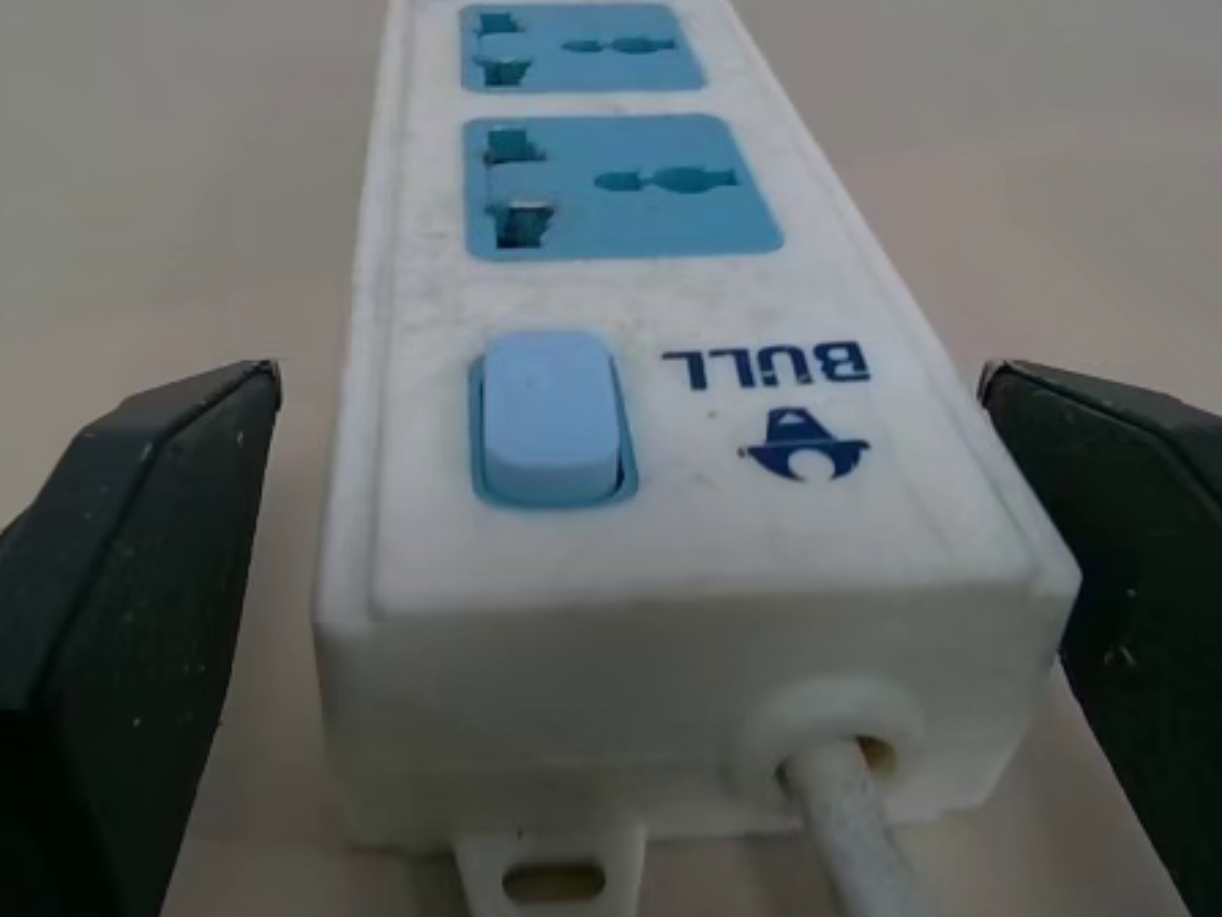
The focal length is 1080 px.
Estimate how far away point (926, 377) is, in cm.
9.1
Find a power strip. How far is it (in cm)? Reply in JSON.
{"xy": [677, 481], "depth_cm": 8.1}
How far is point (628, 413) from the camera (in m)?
0.087
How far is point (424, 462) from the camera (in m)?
0.083
